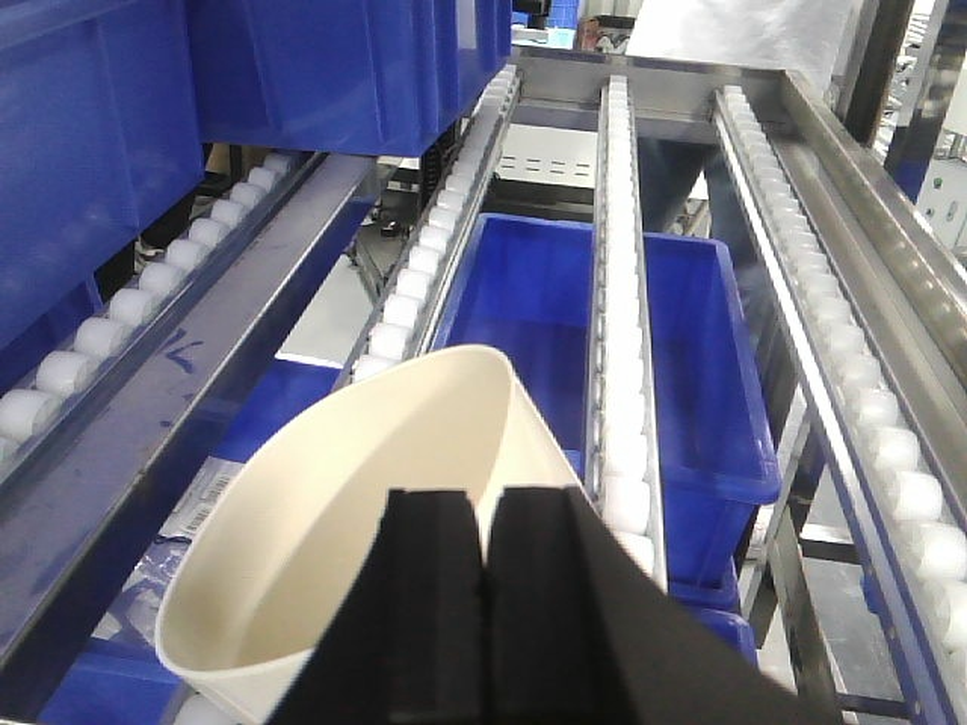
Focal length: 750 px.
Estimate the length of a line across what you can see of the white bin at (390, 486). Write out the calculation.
True size ~ 15.9 cm
Endpoints: (160, 658), (524, 387)
Apparent size = sqrt((524 - 160)**2 + (658 - 387)**2) = 454 px
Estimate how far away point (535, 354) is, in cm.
118.2
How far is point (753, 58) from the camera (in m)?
1.212
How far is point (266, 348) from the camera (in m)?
0.461
